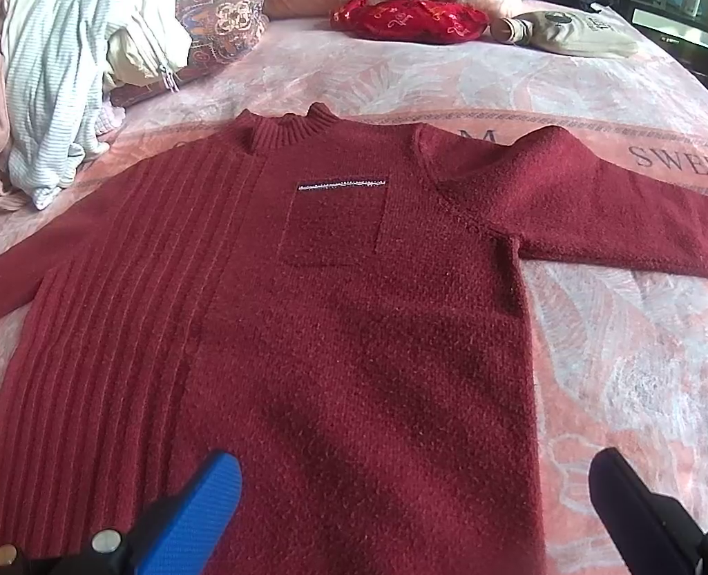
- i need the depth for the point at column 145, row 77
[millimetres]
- 534 millimetres
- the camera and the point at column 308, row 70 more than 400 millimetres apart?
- Yes
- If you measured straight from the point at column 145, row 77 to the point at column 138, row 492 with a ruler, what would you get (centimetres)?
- 56.9 centimetres
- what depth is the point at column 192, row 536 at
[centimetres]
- 8.4 centimetres
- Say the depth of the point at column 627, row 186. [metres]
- 0.367 metres
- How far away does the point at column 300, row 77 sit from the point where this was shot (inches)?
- 24.2 inches
